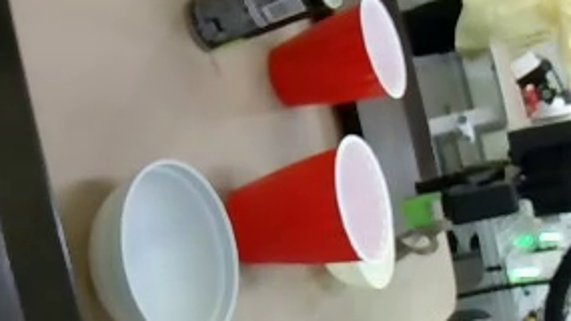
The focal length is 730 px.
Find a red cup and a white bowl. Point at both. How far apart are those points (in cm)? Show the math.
Red cup: pixel (349, 59), depth ≈ 56.4 cm
White bowl: pixel (163, 243), depth ≈ 46.2 cm
Gap in the image plane ≈ 20.5 cm
Depth gap = 56.4 - 46.2 = 10.2 cm
Straight-line distance = √(gap in the image plane² + depth gap²) = √(20.5² + 10.2²) = 22.9 cm
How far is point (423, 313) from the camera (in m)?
0.910
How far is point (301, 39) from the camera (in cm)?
60.9
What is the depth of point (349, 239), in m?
0.477
